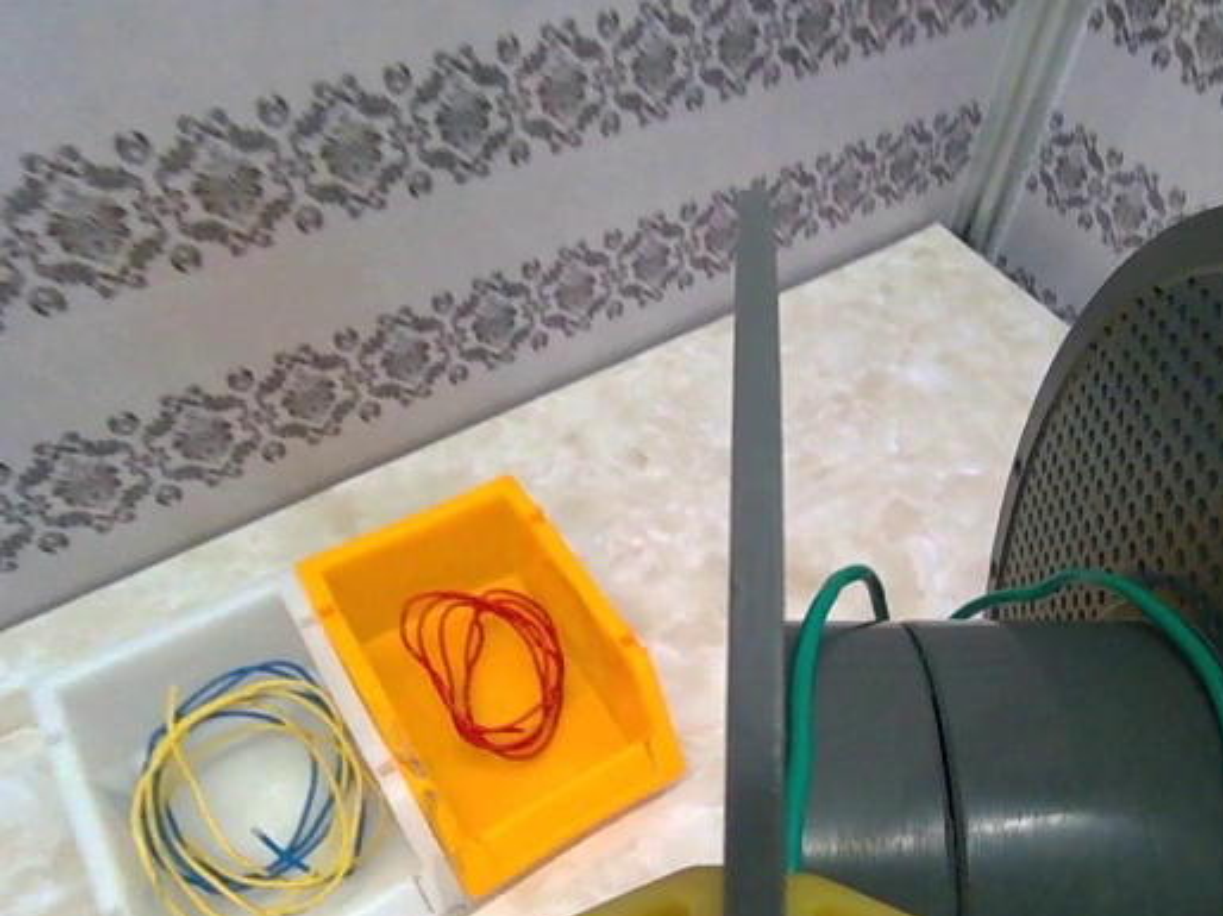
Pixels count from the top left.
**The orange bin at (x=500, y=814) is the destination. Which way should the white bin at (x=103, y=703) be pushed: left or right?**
right

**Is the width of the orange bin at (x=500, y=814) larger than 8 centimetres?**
yes

